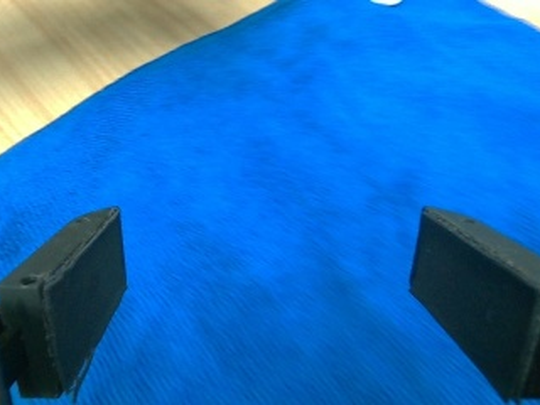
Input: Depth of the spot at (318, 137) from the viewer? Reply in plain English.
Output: Looks like 17.0 centimeters.
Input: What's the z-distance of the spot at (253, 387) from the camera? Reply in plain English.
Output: Looks like 11.6 centimeters.
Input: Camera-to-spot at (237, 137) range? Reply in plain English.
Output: It's 16.7 centimeters away.
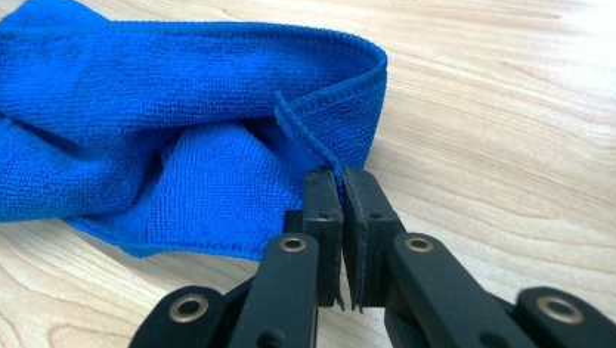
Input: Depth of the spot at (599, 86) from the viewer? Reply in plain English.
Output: Looks like 17.1 centimeters.
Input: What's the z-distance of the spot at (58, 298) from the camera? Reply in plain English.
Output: Looks like 13.9 centimeters.
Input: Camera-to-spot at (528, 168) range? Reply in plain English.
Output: It's 14.8 centimeters away.
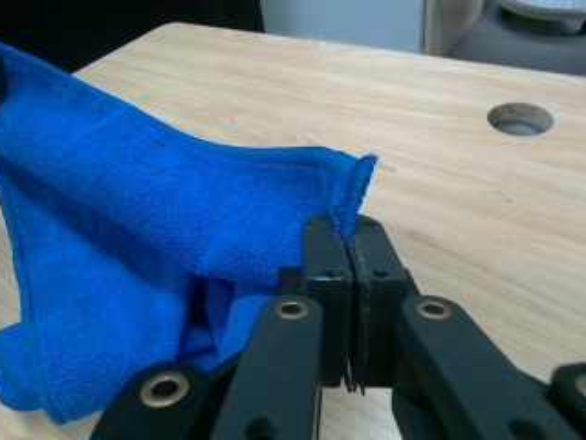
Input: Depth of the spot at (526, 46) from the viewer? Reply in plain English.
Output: Looks like 152.9 centimeters.
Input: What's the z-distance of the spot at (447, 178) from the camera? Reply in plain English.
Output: Looks like 29.1 centimeters.
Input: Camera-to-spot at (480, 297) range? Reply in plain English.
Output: It's 22.1 centimeters away.
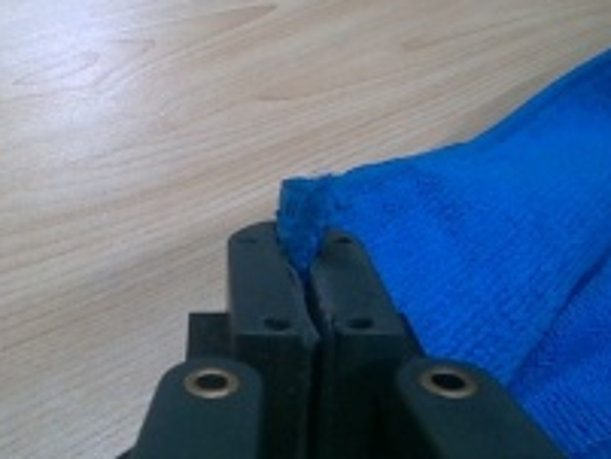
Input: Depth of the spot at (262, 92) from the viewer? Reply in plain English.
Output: Looks like 26.0 centimeters.
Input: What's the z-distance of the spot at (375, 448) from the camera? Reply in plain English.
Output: Looks like 8.0 centimeters.
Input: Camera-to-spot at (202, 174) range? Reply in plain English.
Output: It's 21.9 centimeters away.
